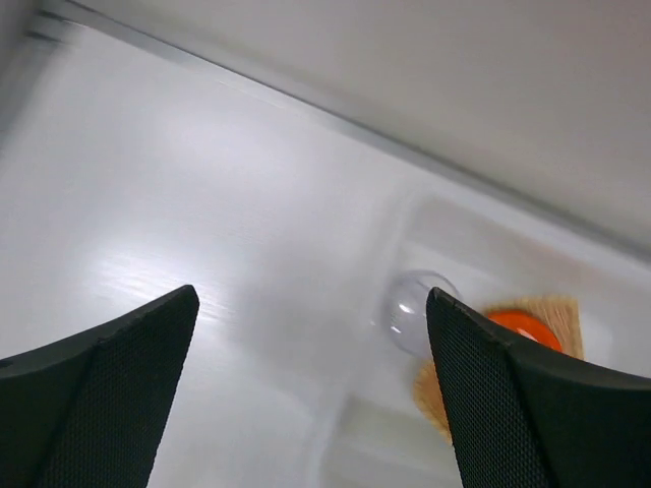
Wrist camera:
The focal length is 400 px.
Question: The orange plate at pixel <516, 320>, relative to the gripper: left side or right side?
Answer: Hmm, right.

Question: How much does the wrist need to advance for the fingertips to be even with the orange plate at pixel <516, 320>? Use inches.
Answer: Roughly 5.9in ahead of the tips.

